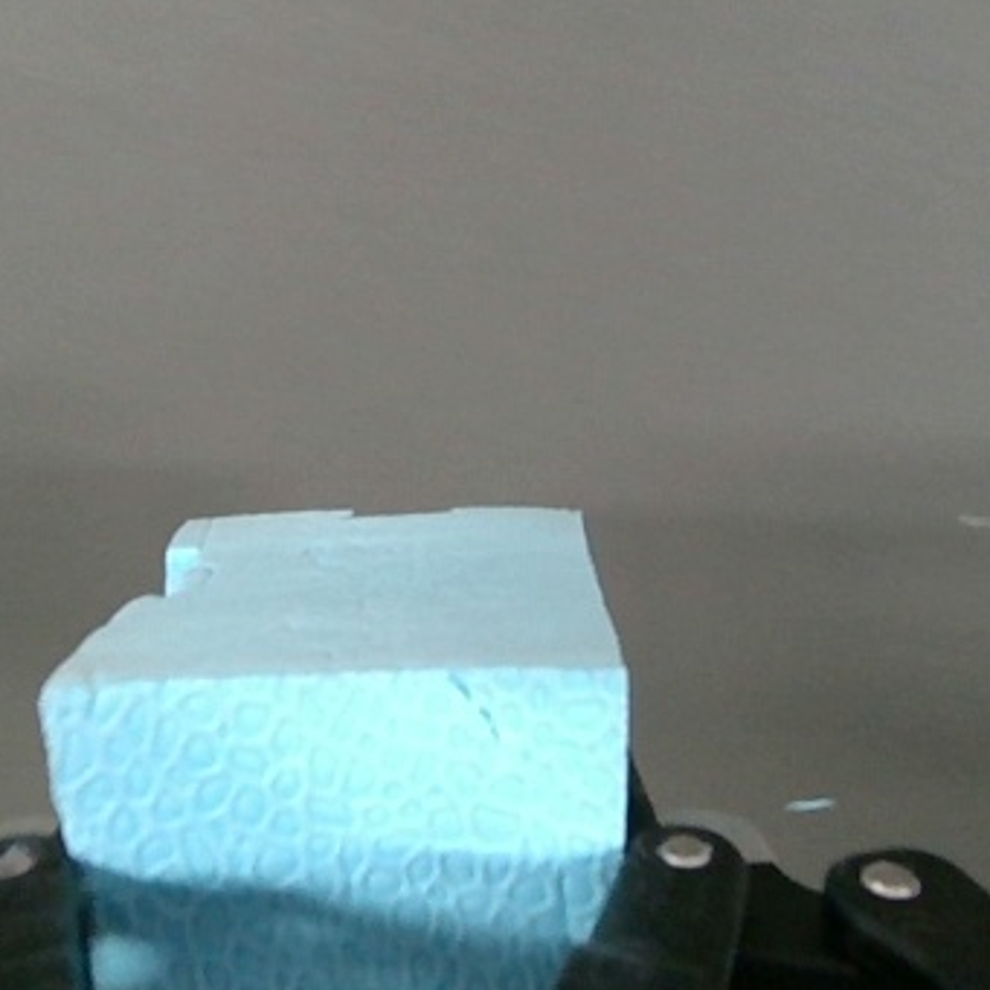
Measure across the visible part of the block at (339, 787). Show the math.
Actual size ≈ 6.0 cm
Edge pixels: (55, 792), (626, 782)
Apparent size = √((626 - 55)² + (792 - 782)²) = 571 px
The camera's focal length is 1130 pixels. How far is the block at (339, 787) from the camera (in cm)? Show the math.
Depth = focal length × actual size / apparent size = 1130 × 6.0 / 571 = 11.9 cm
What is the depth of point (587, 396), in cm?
35.0
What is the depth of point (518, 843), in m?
0.12
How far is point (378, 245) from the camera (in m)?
0.34
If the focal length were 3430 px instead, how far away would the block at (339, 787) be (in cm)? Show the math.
Depth = focal length × actual size / apparent size = 3430 × 6.0 / 571 = 36.0 cm
